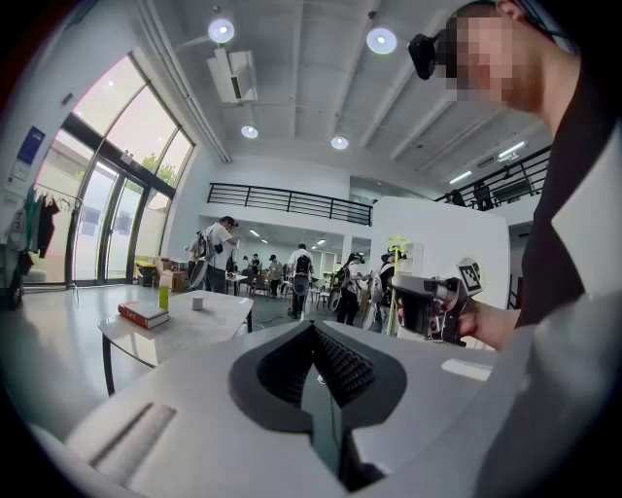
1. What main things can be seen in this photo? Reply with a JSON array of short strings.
["white table", "red book", "bottle", "small pale cup", "people", "glass doors", "hanging clothes", "ceiling lights", "black railing", "black gripper jaws"]
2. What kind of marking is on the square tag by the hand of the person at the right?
It has a black-and-white pattern of blocky shapes, like a printed marker code.
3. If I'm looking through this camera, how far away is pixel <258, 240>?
7.90 m
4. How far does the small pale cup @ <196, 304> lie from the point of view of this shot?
0.84 m
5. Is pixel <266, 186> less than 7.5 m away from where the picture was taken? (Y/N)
Y
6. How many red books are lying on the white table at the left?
There is one red book on the table.
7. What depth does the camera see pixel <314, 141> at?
5.15 m
